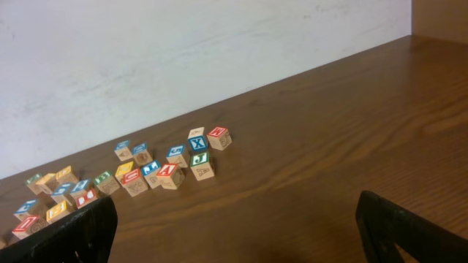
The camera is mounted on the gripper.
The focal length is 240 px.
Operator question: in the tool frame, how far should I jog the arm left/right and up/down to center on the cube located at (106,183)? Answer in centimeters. Left by 22 centimeters / down by 18 centimeters
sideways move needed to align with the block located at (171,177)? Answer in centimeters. Left by 10 centimeters
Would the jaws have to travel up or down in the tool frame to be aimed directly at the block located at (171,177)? Down
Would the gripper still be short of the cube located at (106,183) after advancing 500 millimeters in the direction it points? No
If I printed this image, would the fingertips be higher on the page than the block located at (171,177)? No
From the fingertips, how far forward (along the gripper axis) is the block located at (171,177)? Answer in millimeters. Around 234 millimeters
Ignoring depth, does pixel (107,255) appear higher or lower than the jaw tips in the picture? Lower
